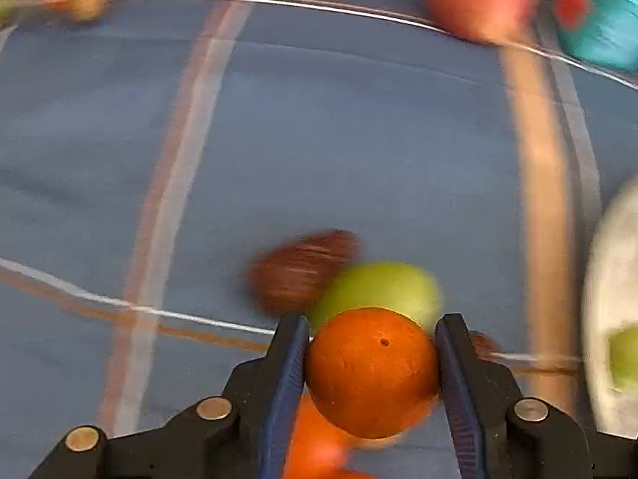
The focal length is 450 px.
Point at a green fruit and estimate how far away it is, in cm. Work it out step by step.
Position in the image: (397, 286)
Edges: (322, 296), (442, 298)
Span in the image = √((442 − 322)² + (298 − 296)²) = 120 px
True span ≈ 5.1 cm
Distance = focal length × true span / span in the image = 450 × 5.1 / 120 = 19.1 cm
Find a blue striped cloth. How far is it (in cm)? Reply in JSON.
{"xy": [32, 217], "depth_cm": 19.3}
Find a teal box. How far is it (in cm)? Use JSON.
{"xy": [612, 20], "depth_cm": 27.0}
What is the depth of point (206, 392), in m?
0.17
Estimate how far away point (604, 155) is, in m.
0.26
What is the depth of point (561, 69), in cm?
29.7
